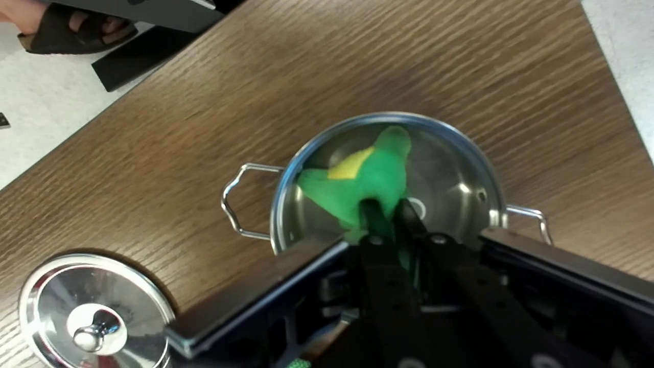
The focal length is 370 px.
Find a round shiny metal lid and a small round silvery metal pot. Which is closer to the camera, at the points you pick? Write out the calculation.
Round shiny metal lid: pixel (94, 309), depth: about 22.5 cm
Small round silvery metal pot: pixel (455, 190), depth: about 18.3 cm
Comparison: 18.3 < 22.5
Closer: small round silvery metal pot
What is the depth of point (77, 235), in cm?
21.6
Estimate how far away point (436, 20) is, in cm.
16.9
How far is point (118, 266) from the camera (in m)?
0.216
